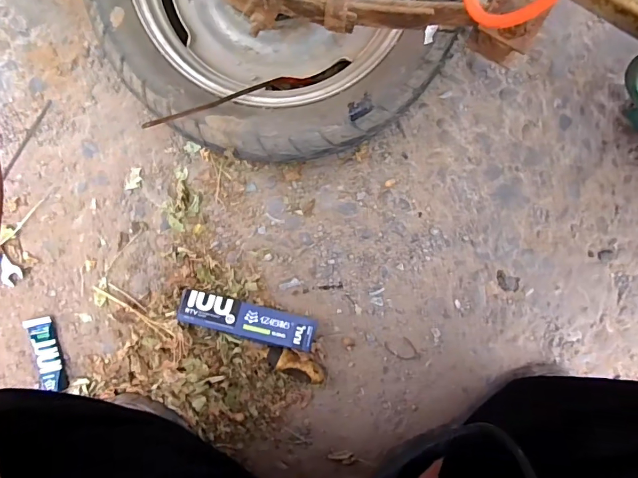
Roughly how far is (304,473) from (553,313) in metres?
0.408

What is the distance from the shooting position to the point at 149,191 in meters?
0.566

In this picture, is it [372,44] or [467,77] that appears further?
[467,77]

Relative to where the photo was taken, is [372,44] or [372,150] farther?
[372,150]

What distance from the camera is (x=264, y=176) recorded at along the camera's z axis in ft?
1.837

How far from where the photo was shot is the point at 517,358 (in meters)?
0.578

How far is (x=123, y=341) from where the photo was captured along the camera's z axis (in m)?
0.577

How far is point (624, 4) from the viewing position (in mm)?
389

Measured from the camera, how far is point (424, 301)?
0.573 m

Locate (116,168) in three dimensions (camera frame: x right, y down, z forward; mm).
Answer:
(-267, -93, 560)

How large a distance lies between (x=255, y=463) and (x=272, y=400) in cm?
9.5

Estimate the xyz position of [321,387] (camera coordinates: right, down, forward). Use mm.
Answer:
(4, 205, 588)

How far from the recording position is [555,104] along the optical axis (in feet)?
1.792

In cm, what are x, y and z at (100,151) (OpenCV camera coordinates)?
(-28.7, -11.5, 56.0)

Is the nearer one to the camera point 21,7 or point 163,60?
point 163,60

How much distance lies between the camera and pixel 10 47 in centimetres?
54.7

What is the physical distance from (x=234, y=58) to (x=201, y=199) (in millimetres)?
181

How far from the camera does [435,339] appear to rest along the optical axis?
22.57 inches

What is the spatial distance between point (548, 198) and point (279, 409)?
1.511 feet

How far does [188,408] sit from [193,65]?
0.438 metres

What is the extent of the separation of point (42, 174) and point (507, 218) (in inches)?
24.29
